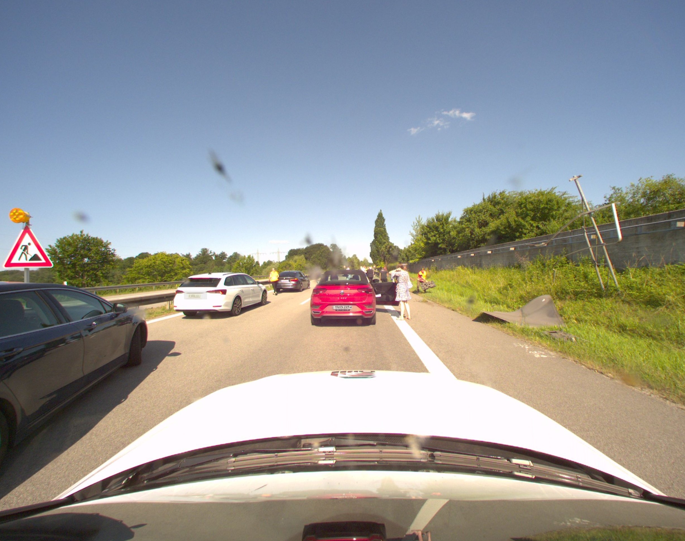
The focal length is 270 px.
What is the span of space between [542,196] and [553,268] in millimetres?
5927

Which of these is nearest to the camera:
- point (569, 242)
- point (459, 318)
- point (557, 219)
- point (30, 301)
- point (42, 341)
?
point (42, 341)

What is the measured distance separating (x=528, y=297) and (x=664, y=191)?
5.04m

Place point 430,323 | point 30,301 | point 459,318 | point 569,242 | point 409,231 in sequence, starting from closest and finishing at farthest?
point 30,301 < point 430,323 < point 459,318 < point 569,242 < point 409,231

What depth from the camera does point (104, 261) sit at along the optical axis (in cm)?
3247

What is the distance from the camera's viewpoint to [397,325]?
7178mm

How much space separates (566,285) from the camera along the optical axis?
29.5 feet

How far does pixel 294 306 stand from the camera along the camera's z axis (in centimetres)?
1143

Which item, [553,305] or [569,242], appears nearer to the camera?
[553,305]

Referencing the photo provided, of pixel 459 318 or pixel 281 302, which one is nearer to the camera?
pixel 459 318

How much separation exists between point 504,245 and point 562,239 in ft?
14.3

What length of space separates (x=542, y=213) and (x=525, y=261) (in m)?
4.71

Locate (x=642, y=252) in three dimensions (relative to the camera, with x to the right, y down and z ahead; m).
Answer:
(9.04, -0.55, 7.95)

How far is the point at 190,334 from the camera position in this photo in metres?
6.68

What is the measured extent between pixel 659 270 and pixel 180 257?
49.4 meters

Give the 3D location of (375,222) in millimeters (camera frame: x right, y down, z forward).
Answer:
(7943, -11274, 65089)

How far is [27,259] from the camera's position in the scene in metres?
6.89

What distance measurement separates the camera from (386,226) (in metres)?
65.3

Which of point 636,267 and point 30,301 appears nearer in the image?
point 30,301

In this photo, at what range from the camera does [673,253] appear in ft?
23.4

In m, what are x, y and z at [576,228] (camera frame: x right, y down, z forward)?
(10.87, -1.94, 12.35)

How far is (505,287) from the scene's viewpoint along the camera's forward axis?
1193 centimetres

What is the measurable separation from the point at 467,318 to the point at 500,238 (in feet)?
41.4
